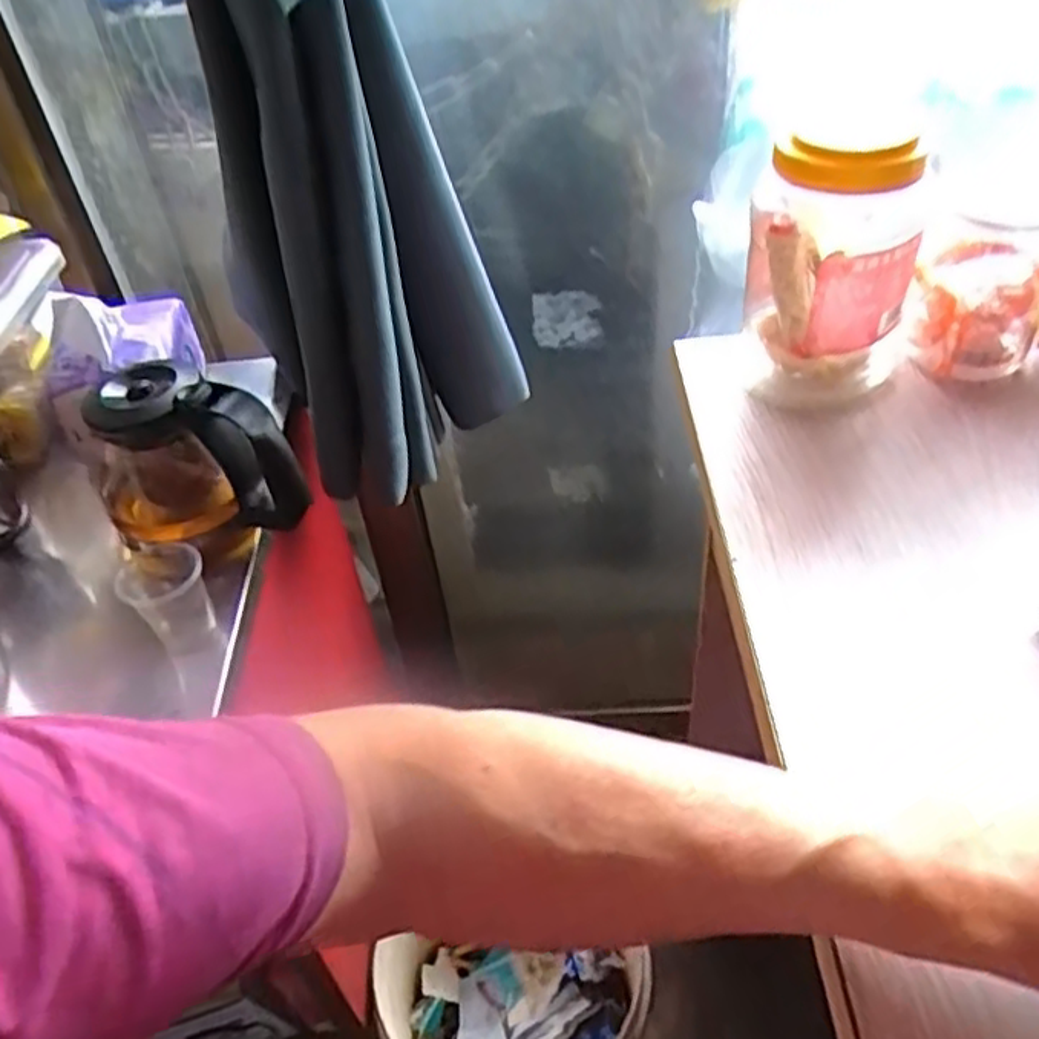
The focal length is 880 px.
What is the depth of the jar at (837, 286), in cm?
54.2
